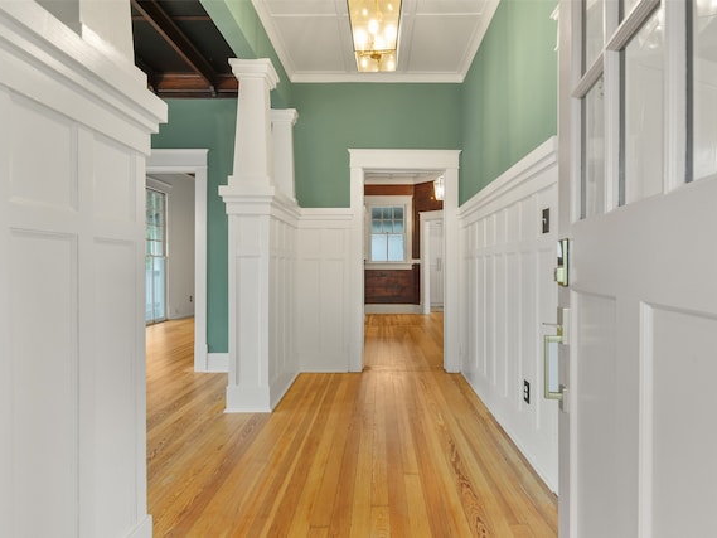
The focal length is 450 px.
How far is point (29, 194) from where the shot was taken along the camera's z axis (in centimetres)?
96

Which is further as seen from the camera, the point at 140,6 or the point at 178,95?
the point at 178,95

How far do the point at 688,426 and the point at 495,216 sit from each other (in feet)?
8.19

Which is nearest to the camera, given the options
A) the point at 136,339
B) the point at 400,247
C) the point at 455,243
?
the point at 136,339

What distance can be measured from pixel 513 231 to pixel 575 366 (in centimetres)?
173

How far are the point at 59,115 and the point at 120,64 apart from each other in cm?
27

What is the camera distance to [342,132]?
4.20 metres

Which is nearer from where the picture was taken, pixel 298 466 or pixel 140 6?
pixel 298 466

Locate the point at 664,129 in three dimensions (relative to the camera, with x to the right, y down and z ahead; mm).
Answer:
(395, -180, 560)

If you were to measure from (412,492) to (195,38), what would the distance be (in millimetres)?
3638

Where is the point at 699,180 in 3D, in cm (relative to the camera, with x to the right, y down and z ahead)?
(38, -10, 48)

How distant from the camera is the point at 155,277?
807cm

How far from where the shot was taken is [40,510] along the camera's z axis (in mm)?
1003

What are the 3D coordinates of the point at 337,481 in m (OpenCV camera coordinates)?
(-0.09, 0.95, 2.00)

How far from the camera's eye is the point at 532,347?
2.18 meters

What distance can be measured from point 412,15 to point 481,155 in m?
1.11

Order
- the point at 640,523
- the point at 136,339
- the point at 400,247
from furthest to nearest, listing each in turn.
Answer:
the point at 400,247 > the point at 136,339 > the point at 640,523

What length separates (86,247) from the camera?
1.14 meters

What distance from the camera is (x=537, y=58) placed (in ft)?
7.09

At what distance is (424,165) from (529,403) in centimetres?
259

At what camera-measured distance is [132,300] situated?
1.37 metres

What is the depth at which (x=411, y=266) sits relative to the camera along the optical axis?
915 cm

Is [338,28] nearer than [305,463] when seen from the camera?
No
